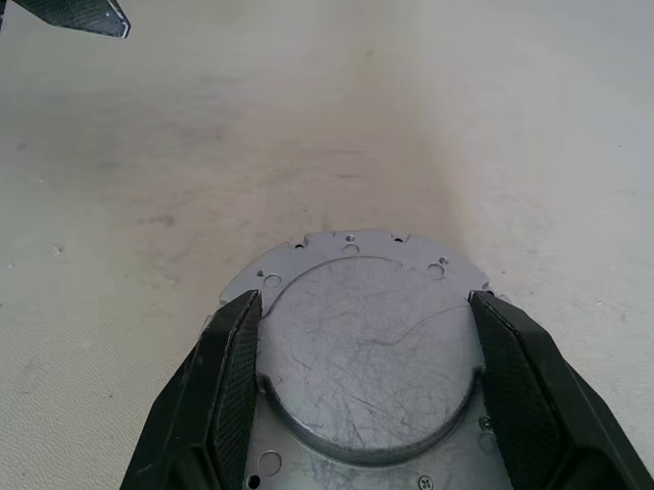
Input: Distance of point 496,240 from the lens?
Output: 175 millimeters
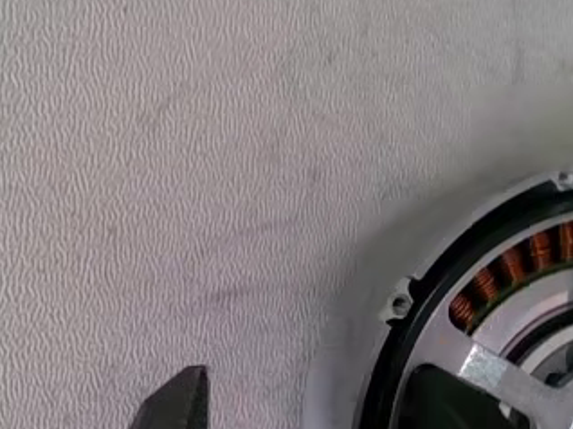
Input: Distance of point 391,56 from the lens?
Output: 147 millimeters
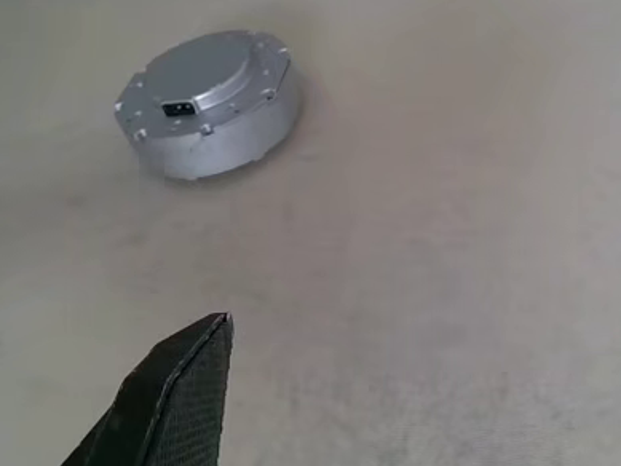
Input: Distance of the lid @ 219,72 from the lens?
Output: 312 millimeters
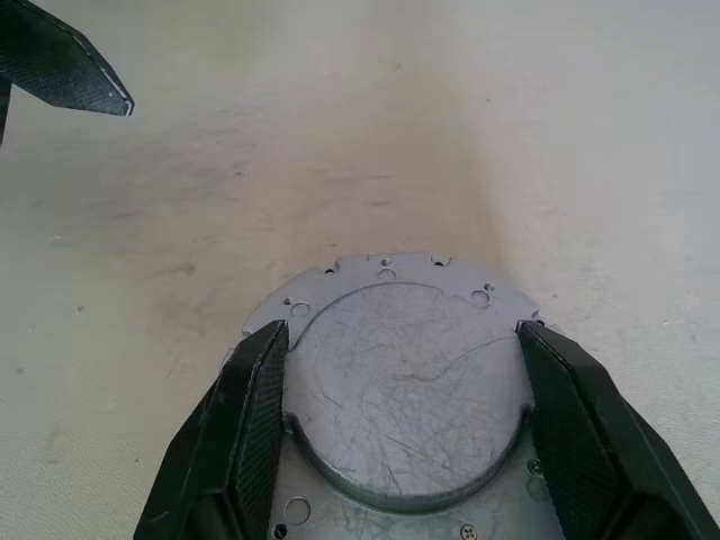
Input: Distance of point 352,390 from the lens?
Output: 95 millimeters
